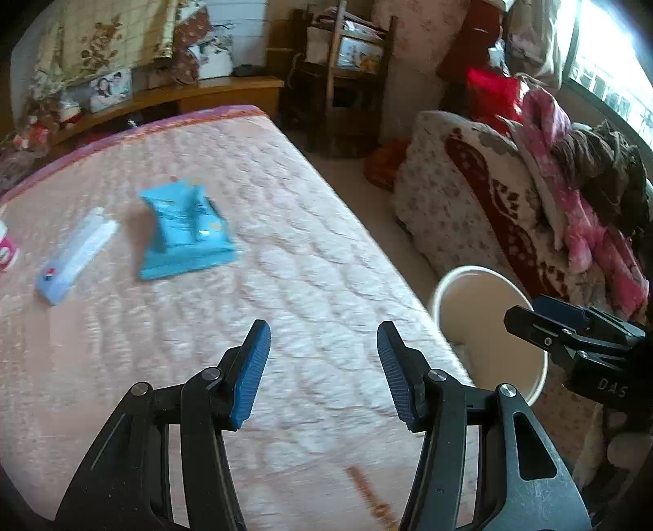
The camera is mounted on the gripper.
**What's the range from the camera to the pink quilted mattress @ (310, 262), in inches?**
I'd estimate 9.1 inches.

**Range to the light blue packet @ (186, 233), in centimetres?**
It's roughly 20.1 centimetres from the lens.

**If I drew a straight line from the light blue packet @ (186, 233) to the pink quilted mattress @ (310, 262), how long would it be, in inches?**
Around 4.7 inches, point to point.

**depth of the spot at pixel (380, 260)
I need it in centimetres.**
I'd estimate 24.5 centimetres.

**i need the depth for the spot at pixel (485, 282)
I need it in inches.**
Its depth is about 15.6 inches.

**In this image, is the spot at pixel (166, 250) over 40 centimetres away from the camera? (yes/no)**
no

